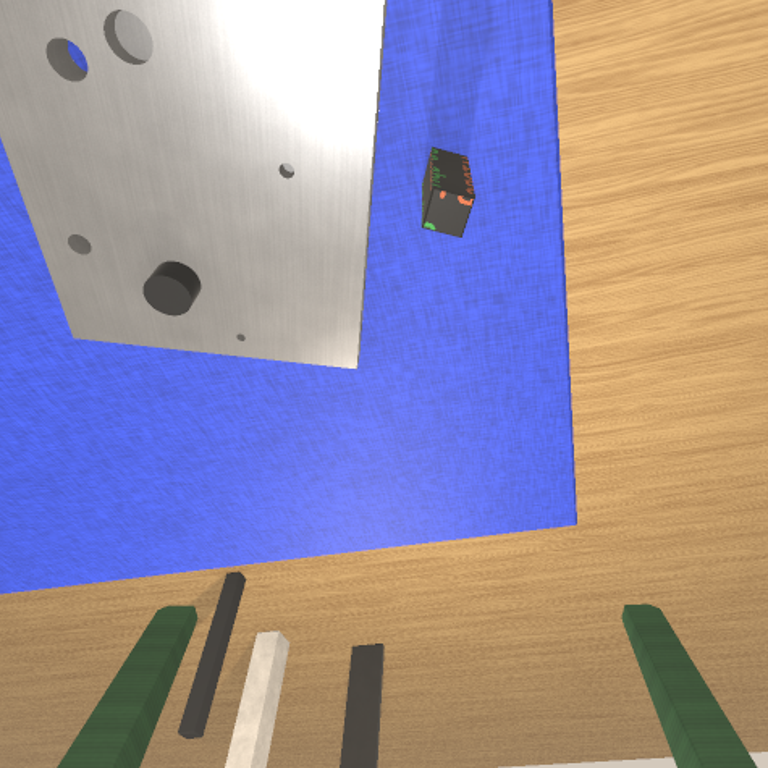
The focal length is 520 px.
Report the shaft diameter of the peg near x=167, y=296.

Roughly 0.023 m

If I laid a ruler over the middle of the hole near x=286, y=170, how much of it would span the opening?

Roughly 0.007 m

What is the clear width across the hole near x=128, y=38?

Roughly 0.018 m

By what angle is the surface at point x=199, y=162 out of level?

Roughly 0 deg

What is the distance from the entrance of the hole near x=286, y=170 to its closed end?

Roughly 0.008 m

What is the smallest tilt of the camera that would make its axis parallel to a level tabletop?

Roughly 49 deg

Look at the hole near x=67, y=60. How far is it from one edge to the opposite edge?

Roughly 0.015 m

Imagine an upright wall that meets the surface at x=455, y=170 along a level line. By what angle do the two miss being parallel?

Roughly 0 deg

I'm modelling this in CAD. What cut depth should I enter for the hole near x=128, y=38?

Roughly 0.009 m

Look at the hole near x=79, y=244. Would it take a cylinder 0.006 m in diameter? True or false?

True

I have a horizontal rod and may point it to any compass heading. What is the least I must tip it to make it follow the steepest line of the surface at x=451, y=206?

Roughly 0 deg

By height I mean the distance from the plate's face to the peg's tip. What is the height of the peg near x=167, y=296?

Roughly 0.015 m

